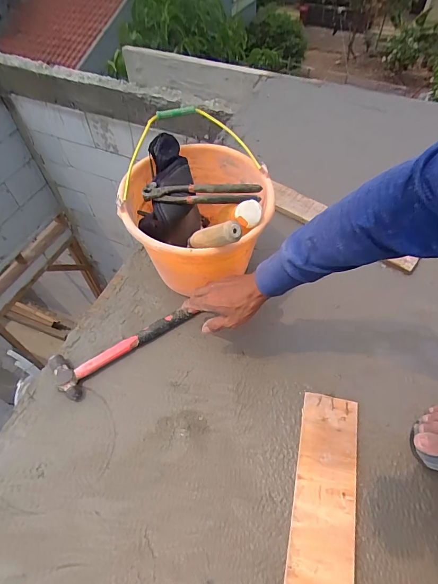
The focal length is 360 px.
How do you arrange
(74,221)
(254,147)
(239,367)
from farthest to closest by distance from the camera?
(74,221) > (254,147) > (239,367)

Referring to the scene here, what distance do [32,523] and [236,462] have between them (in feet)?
1.07

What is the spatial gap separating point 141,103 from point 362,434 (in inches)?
55.95

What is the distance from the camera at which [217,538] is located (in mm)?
531

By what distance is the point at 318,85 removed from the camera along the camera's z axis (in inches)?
48.69

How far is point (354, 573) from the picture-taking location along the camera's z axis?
487mm

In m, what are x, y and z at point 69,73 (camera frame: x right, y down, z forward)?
(-0.629, -0.922, 1.507)

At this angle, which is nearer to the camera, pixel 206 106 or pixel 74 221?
pixel 206 106

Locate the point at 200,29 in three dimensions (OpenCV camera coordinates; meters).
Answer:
(-0.103, -1.477, 2.014)

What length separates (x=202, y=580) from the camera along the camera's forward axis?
502 mm

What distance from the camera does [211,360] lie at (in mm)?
695

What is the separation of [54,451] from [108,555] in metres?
0.18

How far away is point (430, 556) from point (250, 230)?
54.8cm

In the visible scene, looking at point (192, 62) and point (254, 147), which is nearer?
point (254, 147)

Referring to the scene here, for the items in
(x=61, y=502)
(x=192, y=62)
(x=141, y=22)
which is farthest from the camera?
(x=141, y=22)

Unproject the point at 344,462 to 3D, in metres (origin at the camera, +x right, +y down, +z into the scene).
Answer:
(0.202, 0.274, 0.575)

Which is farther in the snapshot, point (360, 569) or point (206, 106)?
point (206, 106)

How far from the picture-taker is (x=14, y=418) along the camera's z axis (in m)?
0.64

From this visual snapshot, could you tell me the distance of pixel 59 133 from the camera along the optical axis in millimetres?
1774

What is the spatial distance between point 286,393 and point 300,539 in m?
0.22

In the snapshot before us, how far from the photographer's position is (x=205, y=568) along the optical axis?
509 millimetres

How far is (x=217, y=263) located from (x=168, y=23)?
1844mm

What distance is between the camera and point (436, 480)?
55.1 centimetres
